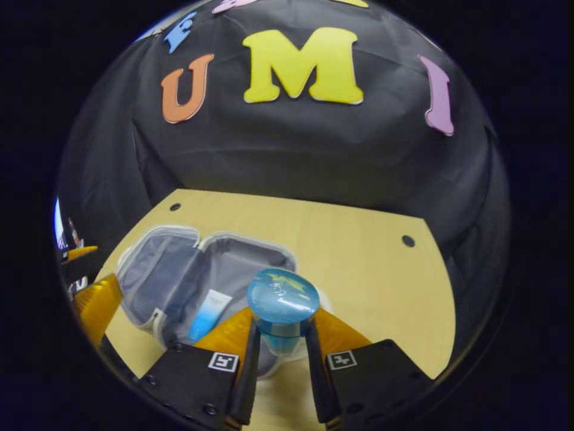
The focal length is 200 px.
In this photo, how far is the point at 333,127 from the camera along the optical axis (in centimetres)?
45.9

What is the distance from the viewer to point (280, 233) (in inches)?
20.00

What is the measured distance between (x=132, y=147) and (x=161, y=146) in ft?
0.664

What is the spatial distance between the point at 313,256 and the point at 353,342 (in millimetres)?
362

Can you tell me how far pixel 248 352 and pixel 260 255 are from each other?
1.120 ft

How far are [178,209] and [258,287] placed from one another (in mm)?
677

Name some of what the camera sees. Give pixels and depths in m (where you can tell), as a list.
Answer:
- blue bottle [282,309]: 0.083 m
- tube [209,314]
- wooden table [353,251]: 0.445 m

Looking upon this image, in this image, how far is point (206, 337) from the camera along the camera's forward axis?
8.3 cm

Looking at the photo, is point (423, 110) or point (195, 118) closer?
point (423, 110)

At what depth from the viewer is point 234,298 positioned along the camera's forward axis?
0.336m

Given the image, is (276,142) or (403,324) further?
(276,142)

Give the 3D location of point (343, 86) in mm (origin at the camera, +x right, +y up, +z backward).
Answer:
(152, 389, -375)

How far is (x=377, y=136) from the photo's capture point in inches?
17.35

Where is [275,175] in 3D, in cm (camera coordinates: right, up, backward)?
(-3.8, 14.8, -61.0)

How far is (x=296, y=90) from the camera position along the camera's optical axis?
1.368 feet

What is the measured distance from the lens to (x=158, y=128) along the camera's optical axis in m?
0.605

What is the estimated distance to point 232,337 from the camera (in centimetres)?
8.6

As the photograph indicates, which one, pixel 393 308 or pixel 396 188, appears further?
pixel 396 188
